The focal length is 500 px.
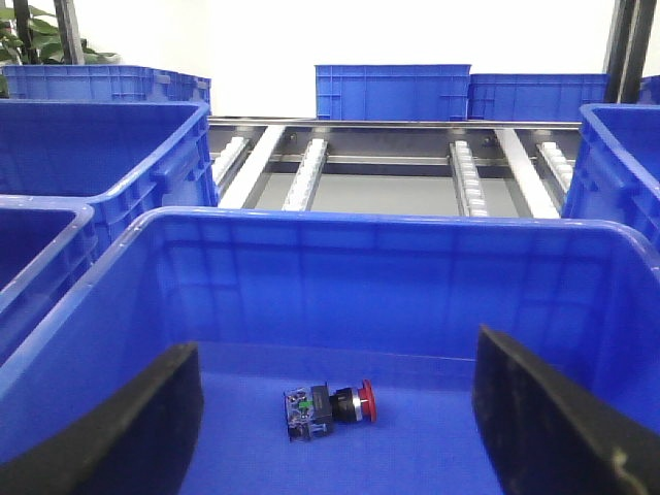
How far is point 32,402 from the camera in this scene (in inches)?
12.16

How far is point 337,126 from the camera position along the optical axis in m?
1.049

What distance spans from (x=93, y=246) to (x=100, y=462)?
43.7 cm

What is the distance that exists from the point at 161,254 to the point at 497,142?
733mm

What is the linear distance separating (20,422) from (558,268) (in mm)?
408

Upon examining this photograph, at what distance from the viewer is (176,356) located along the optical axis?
0.342 feet

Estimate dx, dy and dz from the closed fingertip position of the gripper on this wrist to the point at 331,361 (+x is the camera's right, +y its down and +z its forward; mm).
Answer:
(-3, 93, 389)

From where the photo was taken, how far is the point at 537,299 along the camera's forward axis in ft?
1.488

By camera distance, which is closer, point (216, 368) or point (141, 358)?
point (141, 358)

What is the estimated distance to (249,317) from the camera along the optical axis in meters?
0.509

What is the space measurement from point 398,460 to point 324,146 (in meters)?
0.727

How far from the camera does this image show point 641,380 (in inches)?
14.66

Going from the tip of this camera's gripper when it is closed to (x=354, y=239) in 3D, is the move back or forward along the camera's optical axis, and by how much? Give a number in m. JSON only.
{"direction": "forward", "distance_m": 0.327}

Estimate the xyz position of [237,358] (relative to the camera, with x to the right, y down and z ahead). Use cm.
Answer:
(-9.8, 12.4, 51.5)

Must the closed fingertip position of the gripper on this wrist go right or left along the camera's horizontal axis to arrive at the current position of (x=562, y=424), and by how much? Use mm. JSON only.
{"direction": "right", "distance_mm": 34}

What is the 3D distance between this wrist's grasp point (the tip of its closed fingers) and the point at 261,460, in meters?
0.343

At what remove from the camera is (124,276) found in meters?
0.410

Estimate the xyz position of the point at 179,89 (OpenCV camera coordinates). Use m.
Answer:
(-0.504, -0.483, 1.665)

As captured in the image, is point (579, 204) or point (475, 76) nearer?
point (579, 204)

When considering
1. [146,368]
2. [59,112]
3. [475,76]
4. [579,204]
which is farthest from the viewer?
[475,76]

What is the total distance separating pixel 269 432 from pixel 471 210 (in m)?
0.455

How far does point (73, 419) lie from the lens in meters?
0.348

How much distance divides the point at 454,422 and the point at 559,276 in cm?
15.6

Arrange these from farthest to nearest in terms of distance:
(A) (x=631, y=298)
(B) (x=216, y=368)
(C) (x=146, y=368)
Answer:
1. (B) (x=216, y=368)
2. (A) (x=631, y=298)
3. (C) (x=146, y=368)

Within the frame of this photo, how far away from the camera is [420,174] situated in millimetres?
1036

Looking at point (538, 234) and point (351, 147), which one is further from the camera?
point (351, 147)

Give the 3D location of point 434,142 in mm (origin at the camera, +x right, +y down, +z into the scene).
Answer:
(206, -191, 1033)
